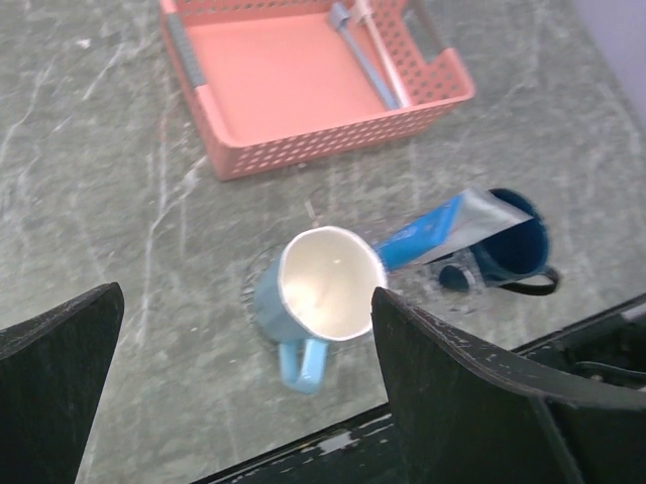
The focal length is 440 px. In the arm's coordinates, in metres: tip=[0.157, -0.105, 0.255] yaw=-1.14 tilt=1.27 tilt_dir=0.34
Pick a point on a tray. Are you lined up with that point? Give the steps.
Tray: pixel (287, 108)
Spot straight below the gripper: (171, 364)
Gap right in the image ≈ 0.101 m
Gap up in the image ≈ 0.283 m
Image right, in the arm's axes = (cos(yaw), sin(yaw)) = (cos(-1.14), sin(-1.14)) = (0.418, -0.909)
Image up, in the arm's axes = (-sin(yaw), cos(yaw)) = (0.909, 0.418)
Move = gap right × image right + gap up × image up = 0.101 × (0.418, -0.909) + 0.283 × (0.909, 0.418) = (0.299, 0.026) m
Goal = tip + move = (0.157, -0.105) + (0.299, 0.026) = (0.456, -0.079) m
Length of the move = √(0.299² + 0.026²) = 0.300 m
Lined up (within 0.02 m)? 0.300 ≥ 0.02, so no
